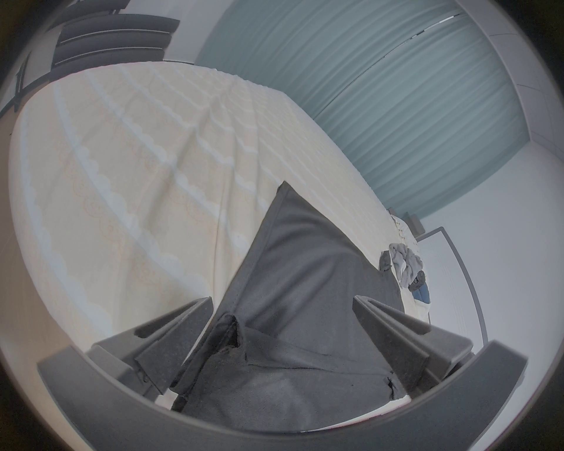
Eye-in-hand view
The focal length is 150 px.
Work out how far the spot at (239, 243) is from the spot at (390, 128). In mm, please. 1706 millimetres
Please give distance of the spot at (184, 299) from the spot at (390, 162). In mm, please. 1830 millimetres
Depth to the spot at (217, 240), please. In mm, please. 153 millimetres
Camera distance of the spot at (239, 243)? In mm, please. 170 millimetres
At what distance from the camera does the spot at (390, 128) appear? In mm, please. 1098 millimetres
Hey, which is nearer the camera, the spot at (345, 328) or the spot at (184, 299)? The spot at (184, 299)
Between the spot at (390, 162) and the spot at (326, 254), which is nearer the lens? The spot at (326, 254)
